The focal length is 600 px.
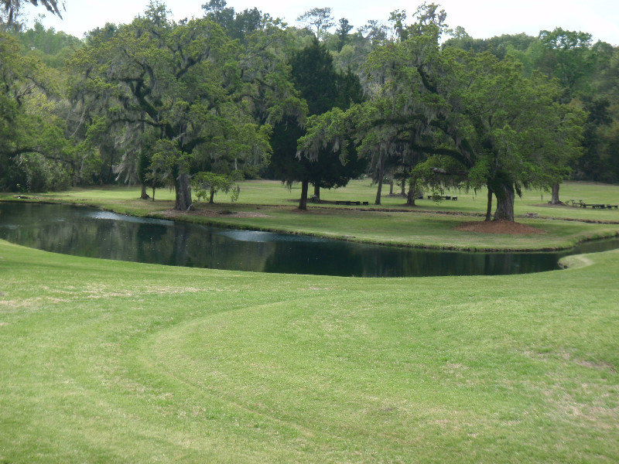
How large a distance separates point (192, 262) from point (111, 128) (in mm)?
27315

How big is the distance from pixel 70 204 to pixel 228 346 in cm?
5680

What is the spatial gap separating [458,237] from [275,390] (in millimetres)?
36117

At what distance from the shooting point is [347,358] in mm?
12633

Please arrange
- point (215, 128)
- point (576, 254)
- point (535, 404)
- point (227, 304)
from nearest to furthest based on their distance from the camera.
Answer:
1. point (535, 404)
2. point (227, 304)
3. point (576, 254)
4. point (215, 128)

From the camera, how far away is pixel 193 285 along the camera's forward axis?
21859mm

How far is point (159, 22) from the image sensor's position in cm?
5731

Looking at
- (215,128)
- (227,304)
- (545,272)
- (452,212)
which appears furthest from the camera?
(452,212)

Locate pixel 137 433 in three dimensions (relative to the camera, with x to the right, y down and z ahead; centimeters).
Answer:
(-245, 287, 854)

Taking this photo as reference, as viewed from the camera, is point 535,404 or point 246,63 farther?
point 246,63

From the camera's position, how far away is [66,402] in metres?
9.48

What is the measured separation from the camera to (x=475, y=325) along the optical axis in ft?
46.7

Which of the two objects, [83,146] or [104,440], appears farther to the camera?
[83,146]

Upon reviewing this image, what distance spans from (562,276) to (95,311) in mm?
20459

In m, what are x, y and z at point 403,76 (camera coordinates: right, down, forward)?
(7.79, -12.93, 49.78)

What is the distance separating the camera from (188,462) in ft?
25.7

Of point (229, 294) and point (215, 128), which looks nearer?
point (229, 294)

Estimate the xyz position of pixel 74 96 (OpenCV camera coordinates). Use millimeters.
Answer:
(-21402, -12376, 54719)

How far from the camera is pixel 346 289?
72.7ft

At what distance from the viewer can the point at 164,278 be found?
23.4 m

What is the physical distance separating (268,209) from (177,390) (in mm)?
53293

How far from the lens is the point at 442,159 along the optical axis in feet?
176

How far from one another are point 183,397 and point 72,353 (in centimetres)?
358
